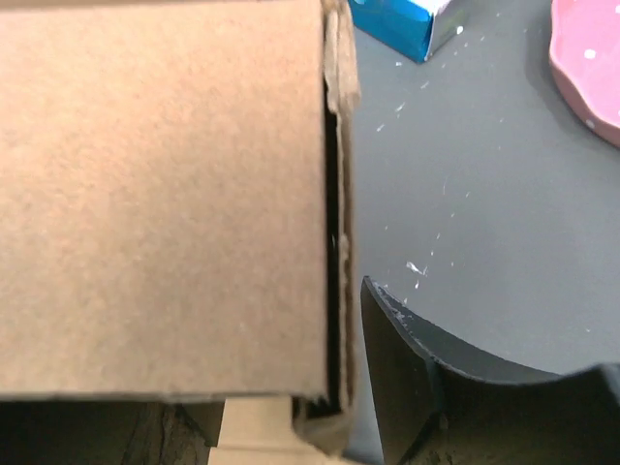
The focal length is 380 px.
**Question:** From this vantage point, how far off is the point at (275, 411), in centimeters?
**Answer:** About 20.5 cm from the camera.

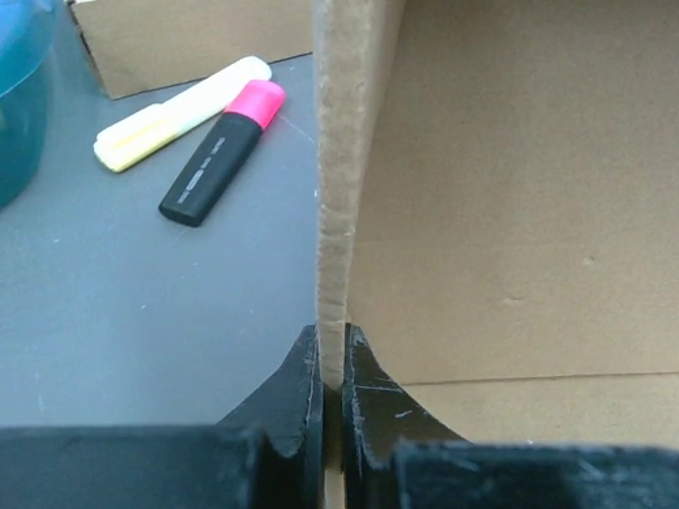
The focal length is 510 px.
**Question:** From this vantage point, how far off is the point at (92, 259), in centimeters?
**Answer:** About 25.2 cm from the camera.

